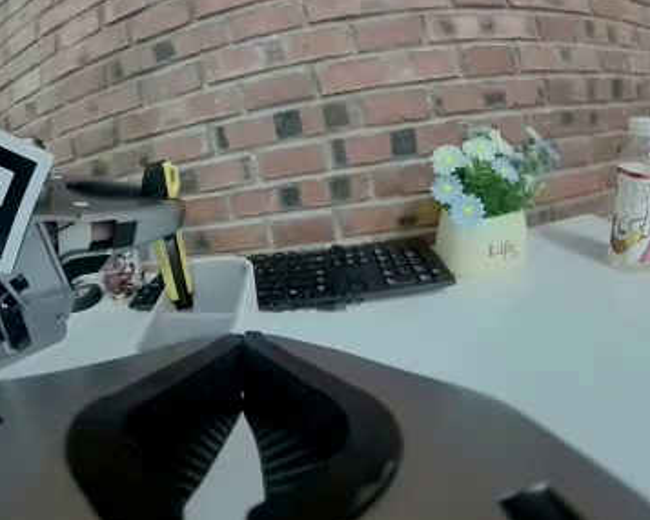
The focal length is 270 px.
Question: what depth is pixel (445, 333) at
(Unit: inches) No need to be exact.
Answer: 11 in

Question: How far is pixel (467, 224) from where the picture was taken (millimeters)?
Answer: 296 mm

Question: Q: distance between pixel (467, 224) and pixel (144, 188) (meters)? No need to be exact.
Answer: 0.32 m

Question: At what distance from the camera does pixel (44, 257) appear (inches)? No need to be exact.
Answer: 4 in

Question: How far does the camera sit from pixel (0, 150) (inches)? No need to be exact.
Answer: 2 in

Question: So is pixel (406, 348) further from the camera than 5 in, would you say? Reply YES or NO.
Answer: YES

